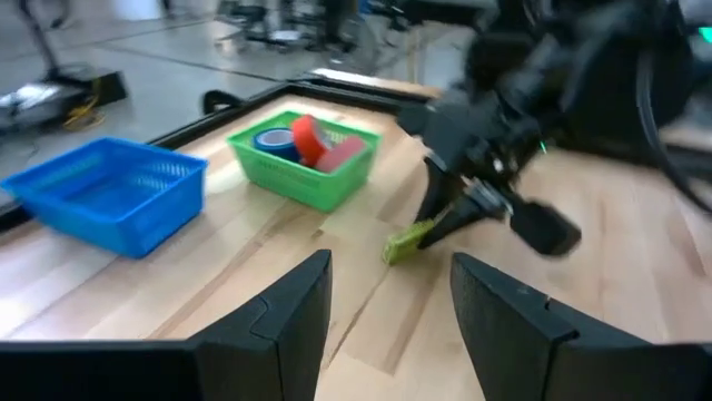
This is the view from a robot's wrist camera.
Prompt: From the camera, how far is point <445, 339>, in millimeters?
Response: Around 274 mm

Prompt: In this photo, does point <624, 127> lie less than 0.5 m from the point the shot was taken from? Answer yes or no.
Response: Yes

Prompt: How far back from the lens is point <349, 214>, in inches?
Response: Around 15.7 in

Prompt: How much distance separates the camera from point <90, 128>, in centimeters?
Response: Around 245.5 cm

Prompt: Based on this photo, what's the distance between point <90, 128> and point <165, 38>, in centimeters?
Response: Around 223.3 cm

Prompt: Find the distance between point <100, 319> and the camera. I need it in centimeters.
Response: Around 27.8 cm

